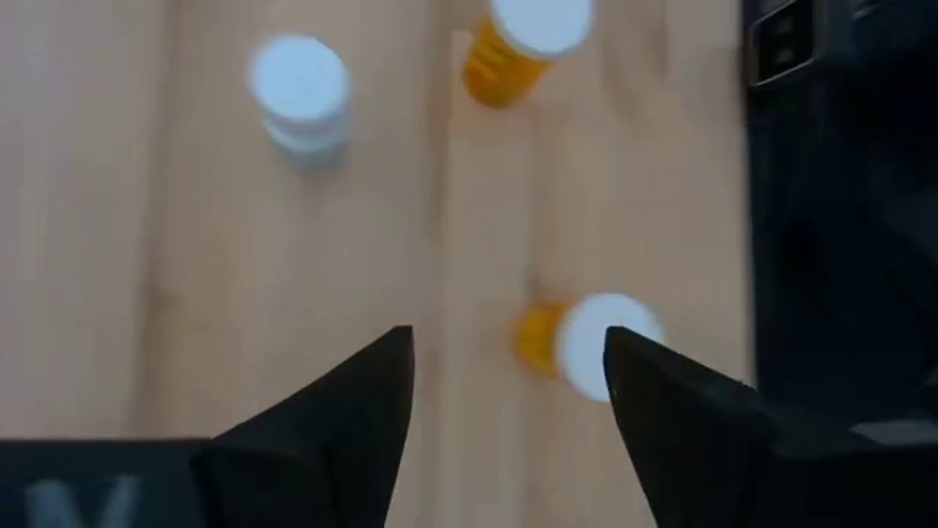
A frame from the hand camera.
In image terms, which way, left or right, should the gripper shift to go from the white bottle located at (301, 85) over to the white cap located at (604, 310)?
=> Right
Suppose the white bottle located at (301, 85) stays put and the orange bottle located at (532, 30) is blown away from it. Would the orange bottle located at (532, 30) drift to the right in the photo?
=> Yes
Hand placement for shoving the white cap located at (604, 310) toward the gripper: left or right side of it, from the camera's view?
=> Right
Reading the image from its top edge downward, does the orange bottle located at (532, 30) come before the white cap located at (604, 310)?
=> Yes
